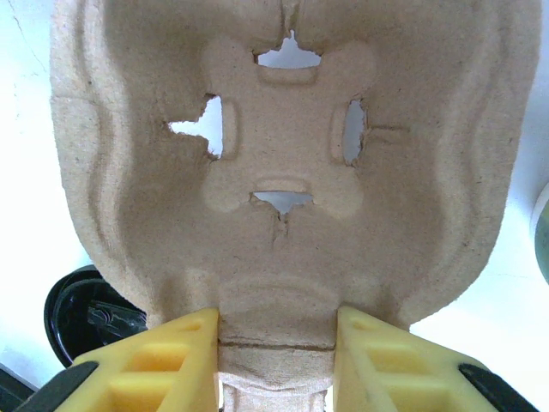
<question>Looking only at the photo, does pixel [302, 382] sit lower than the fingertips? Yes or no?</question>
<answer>yes</answer>
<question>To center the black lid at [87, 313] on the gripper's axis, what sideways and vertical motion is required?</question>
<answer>left 112 millimetres, down 73 millimetres</answer>
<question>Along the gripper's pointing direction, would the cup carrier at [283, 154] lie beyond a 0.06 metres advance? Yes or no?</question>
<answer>no</answer>
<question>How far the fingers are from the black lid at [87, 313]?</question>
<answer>154 millimetres</answer>
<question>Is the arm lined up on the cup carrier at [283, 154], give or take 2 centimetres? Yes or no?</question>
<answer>no</answer>
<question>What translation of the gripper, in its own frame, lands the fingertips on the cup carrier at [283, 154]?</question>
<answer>right 2 millimetres, up 38 millimetres, forward 35 millimetres</answer>
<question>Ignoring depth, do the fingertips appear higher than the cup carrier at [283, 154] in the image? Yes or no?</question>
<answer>no</answer>
